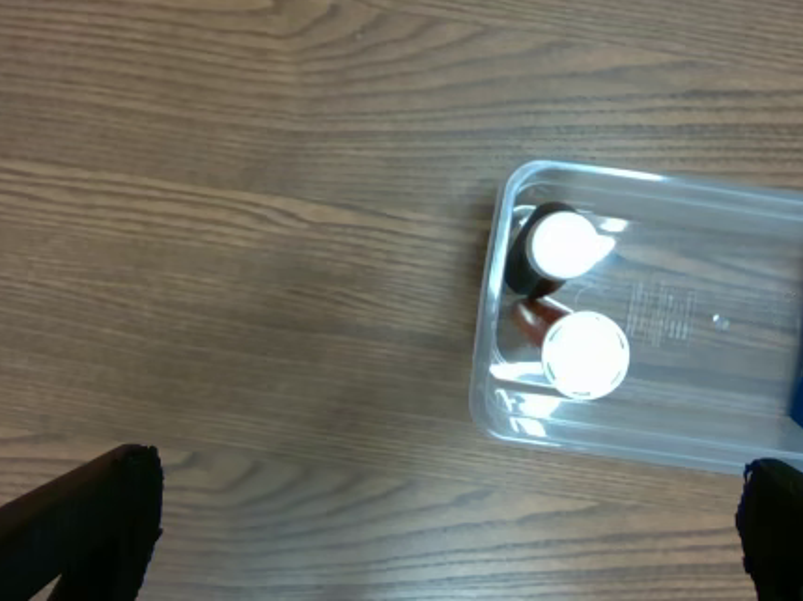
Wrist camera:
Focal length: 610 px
**Question:** To be centred horizontally in the shot, must the white cap at (x=585, y=346) move to the right or to the left?
**Answer:** left

**Question:** For the container at (x=701, y=282) to reach the white cap at (x=585, y=346), which depth direction relative to the camera is needed: farther or closer?
**Answer:** closer

**Question:** Keeping the camera still, which direction would the container at (x=701, y=282) have to move to be centred left-to-right in the image? Answer left or right.
**Answer:** left

